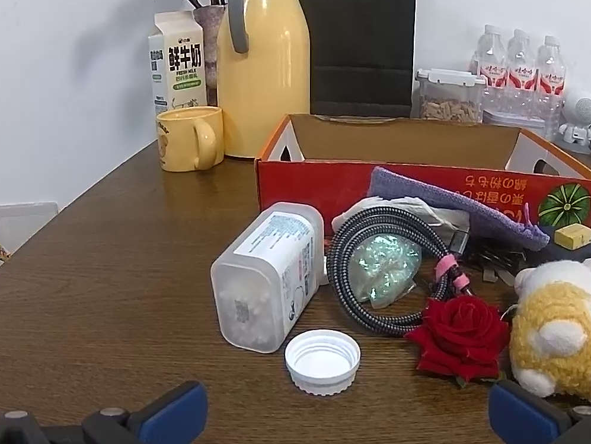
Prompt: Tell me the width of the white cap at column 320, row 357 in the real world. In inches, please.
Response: 1.6

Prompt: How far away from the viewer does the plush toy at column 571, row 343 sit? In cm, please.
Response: 20.4

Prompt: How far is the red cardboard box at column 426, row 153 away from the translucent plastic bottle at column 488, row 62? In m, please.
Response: 0.327

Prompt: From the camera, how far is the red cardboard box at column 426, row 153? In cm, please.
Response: 58.5

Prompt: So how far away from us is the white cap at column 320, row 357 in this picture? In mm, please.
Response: 241

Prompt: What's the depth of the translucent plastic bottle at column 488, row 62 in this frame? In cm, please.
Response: 74.4

